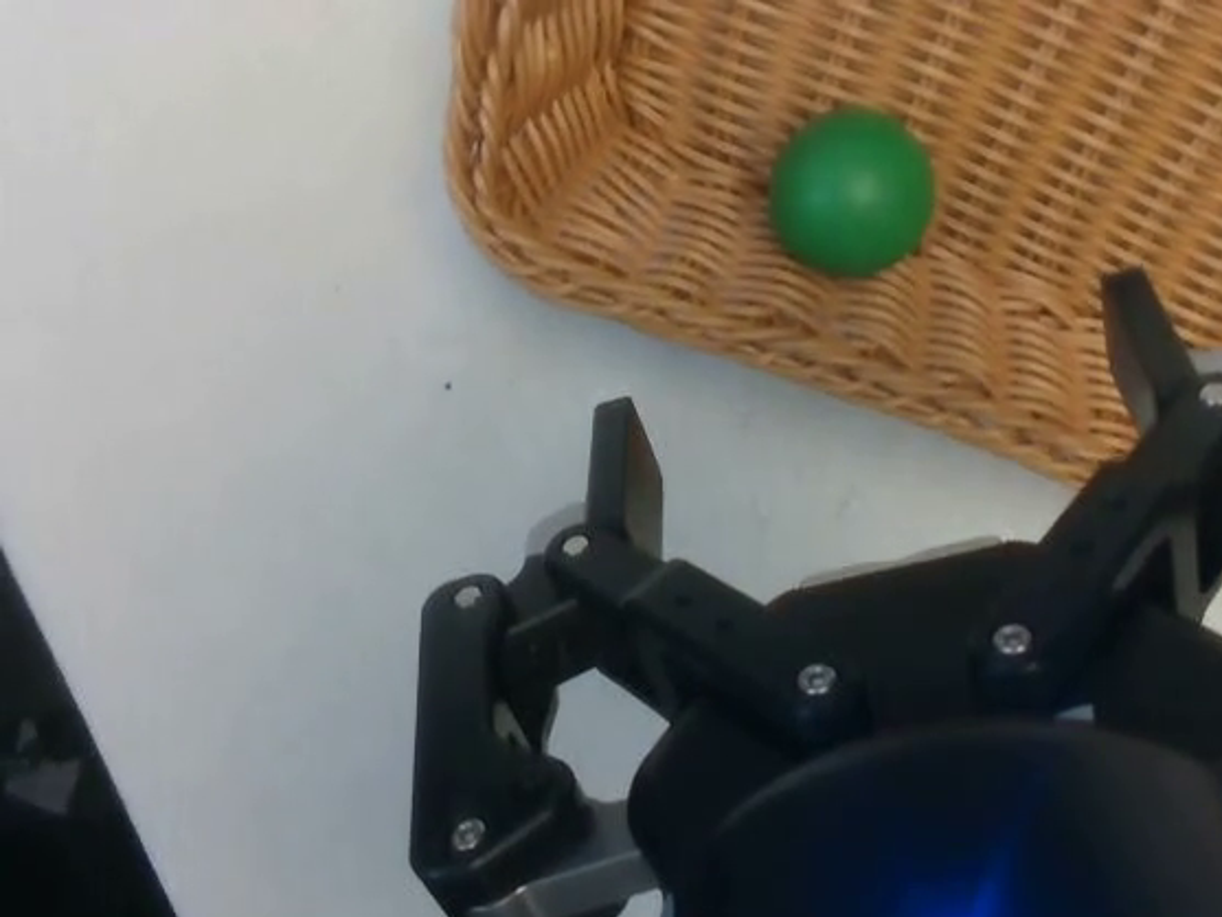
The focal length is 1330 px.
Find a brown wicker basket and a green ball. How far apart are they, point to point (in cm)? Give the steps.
Brown wicker basket: pixel (1212, 143), depth ~ 36.5 cm
Green ball: pixel (850, 180), depth ~ 34.6 cm
Offset in the image plane ~ 10.1 cm
Depth offset = 36.5 - 34.6 = 1.9 cm
Distance = sqrt(offset in the image plane**2 + depth offset**2) = sqrt(10.1**2 + 1.9**2) = 10.3 cm
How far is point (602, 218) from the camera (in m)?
0.366
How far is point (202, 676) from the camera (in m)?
0.511
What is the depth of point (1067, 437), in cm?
36.2
